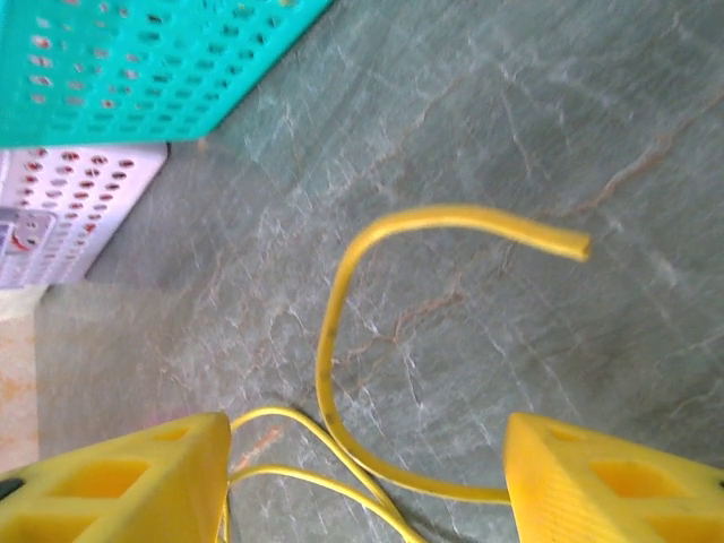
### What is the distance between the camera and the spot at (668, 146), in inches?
3.7in

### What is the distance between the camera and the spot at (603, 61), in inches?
4.1in

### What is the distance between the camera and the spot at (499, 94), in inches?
4.9in

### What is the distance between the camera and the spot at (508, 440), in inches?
3.5in

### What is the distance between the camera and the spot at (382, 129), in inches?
6.1in

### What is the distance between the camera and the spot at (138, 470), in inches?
2.8in

